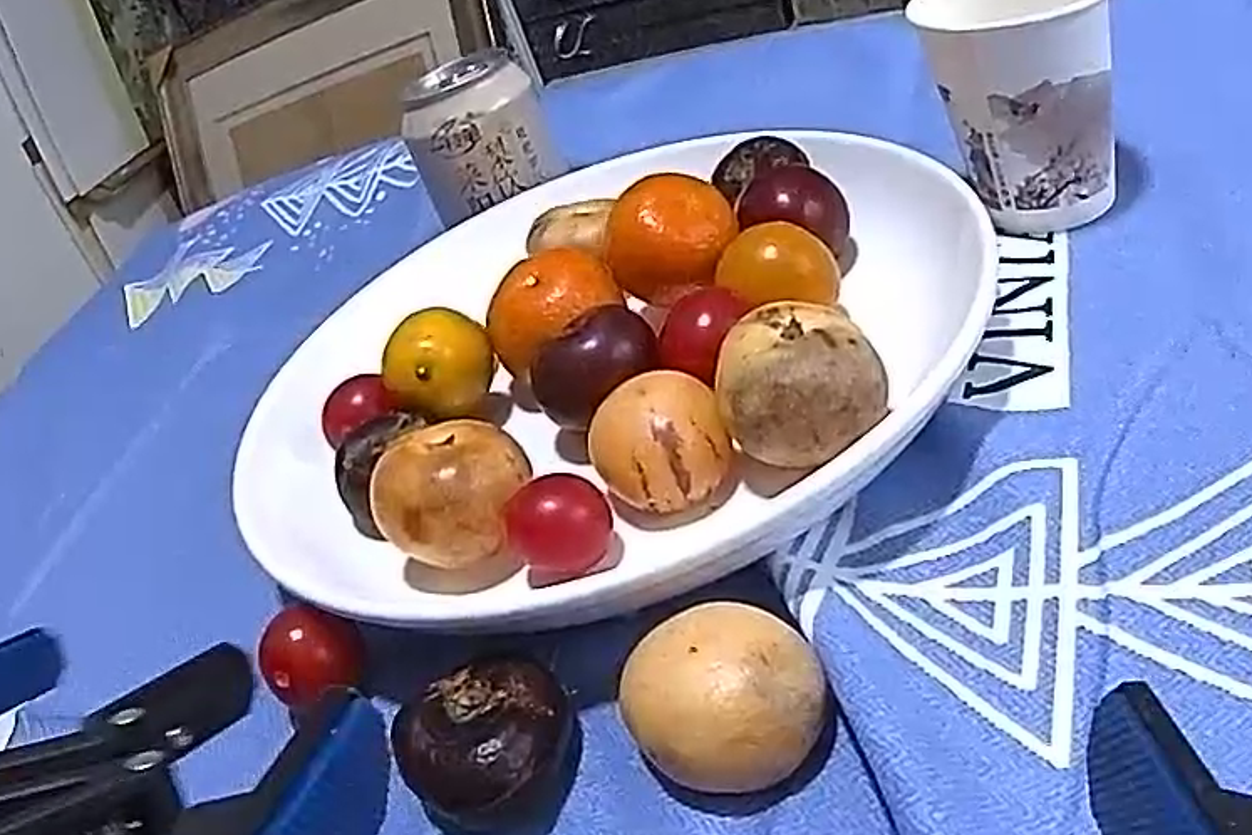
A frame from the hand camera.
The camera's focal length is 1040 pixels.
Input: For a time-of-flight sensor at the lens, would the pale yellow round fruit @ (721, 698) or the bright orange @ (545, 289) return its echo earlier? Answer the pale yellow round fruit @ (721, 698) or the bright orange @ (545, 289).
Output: the pale yellow round fruit
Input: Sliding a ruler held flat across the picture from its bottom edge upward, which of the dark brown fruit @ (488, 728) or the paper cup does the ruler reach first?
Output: the dark brown fruit
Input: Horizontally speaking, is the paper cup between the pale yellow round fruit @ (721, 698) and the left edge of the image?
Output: no
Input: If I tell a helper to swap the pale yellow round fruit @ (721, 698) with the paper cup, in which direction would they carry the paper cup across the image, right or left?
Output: left
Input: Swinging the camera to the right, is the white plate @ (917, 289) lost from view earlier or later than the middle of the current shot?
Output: later
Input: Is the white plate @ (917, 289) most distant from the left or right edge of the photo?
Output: left
